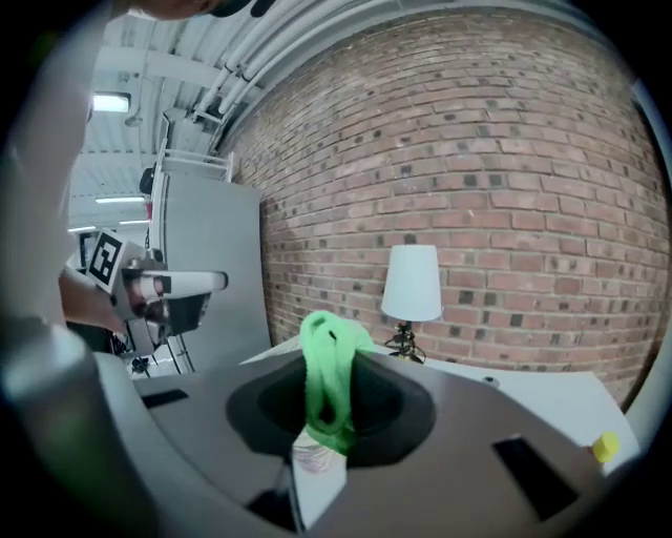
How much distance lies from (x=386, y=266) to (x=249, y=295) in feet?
2.518

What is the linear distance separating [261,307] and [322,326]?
968 mm

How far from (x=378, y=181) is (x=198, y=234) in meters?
0.815

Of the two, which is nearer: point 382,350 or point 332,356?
point 332,356

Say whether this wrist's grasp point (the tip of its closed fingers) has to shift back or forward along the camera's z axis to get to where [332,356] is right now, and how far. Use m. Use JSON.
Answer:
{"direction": "back", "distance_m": 0.023}

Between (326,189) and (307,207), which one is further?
(307,207)

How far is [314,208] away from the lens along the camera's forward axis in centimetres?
70.2

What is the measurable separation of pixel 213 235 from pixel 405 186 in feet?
2.841

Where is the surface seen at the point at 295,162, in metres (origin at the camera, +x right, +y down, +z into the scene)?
(-0.227, -0.577, 0.745)

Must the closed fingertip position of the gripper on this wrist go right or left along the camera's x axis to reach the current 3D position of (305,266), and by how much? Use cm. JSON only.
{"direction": "left", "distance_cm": 15.6}

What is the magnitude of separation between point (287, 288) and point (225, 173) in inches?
48.18

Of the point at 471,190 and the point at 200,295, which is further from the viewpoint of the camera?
the point at 471,190

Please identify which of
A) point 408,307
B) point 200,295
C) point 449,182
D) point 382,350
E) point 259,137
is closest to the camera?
point 200,295

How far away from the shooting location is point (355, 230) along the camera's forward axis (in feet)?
1.961

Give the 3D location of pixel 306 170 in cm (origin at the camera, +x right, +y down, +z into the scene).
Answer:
(-15.7, -49.3, 70.9)

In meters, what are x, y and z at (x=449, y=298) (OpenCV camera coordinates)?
(0.357, 0.095, 0.437)

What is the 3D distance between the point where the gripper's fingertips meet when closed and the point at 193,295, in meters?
0.200

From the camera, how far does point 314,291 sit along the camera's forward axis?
0.762 m

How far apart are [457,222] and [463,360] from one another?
465 millimetres

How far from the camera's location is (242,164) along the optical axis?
1.118 meters

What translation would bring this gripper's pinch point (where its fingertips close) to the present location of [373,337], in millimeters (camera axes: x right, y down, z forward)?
(152, 226, 499)

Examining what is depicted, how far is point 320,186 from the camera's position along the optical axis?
2.191 feet

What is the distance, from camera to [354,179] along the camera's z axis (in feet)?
1.879

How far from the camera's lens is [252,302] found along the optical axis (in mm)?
861

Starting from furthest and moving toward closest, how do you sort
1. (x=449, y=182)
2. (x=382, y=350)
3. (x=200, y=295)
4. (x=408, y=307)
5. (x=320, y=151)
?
(x=320, y=151)
(x=382, y=350)
(x=449, y=182)
(x=408, y=307)
(x=200, y=295)

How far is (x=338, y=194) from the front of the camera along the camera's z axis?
62.2 centimetres

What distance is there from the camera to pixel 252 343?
33.80 inches
